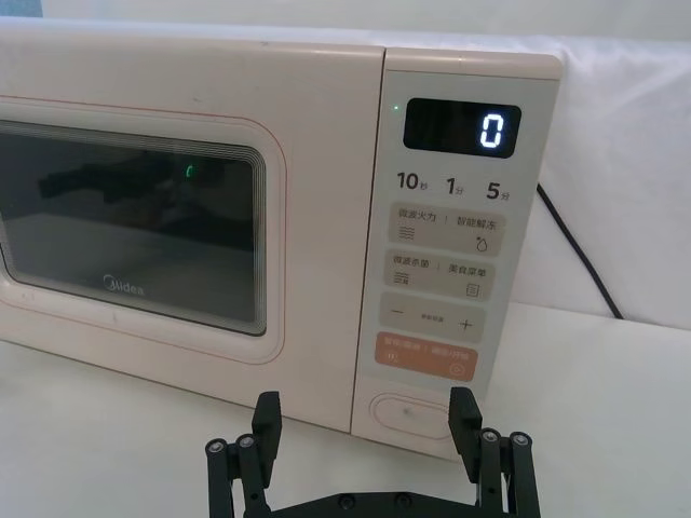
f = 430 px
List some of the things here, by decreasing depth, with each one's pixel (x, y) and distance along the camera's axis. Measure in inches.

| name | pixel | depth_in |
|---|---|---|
| black power cord | [550, 205] | 18.8 |
| white microwave oven | [339, 230] | 9.4 |

